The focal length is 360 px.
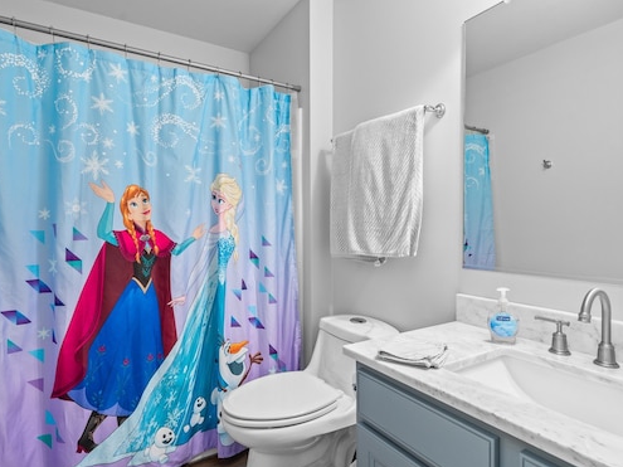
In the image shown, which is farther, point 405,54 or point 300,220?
point 300,220

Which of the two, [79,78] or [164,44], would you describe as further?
[164,44]

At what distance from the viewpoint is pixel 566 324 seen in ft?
3.44

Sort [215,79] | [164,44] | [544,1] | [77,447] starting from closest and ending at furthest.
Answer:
[544,1] → [77,447] → [215,79] → [164,44]

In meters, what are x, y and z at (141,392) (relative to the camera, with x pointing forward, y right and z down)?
(1.64, -0.79, 0.73)

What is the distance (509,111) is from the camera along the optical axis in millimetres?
1256

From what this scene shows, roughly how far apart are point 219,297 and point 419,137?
3.88 feet

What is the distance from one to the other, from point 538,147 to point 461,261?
1.53ft

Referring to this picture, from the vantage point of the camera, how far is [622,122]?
1.00 m

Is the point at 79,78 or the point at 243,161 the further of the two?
the point at 243,161

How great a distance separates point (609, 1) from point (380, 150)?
816mm

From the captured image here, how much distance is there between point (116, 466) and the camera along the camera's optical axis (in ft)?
5.17

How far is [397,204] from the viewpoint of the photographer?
1.51m

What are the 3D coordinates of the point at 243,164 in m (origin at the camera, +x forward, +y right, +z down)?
(1.90, -0.36, -0.36)

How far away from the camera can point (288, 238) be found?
79.6 inches

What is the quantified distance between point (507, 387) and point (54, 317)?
168 centimetres

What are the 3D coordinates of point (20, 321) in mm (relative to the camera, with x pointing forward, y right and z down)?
(1405, -1154, 350)

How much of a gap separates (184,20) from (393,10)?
131 cm

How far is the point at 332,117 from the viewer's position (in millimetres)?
2069

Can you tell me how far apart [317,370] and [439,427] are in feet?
3.40

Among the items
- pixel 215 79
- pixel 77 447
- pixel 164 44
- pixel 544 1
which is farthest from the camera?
pixel 164 44

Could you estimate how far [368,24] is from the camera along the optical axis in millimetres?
1812

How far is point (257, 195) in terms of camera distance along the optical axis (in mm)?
1952
